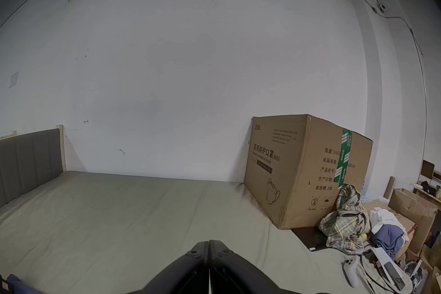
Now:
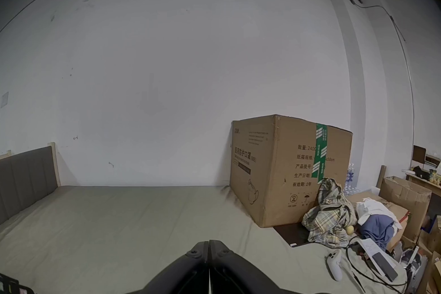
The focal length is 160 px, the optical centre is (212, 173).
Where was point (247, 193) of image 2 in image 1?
[266, 192]
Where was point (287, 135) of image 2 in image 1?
[316, 136]
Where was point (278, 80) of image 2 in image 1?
[300, 81]
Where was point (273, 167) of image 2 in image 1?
[299, 168]
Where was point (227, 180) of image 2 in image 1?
[241, 177]
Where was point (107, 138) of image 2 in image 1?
[119, 124]
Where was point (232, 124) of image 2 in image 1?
[252, 120]
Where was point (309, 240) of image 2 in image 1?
[327, 245]
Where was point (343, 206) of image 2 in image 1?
[360, 214]
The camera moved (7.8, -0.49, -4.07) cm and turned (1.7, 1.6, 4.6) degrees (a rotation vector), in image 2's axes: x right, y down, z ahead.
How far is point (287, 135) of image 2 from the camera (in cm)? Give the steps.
Match in image 1: (316, 136)
Lens distortion: too large to triangulate
Estimated depth ≈ 59.1 cm
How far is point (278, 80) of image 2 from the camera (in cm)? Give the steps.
Match in image 1: (300, 81)
Lens distortion: too large to triangulate
Estimated depth ≈ 110.4 cm
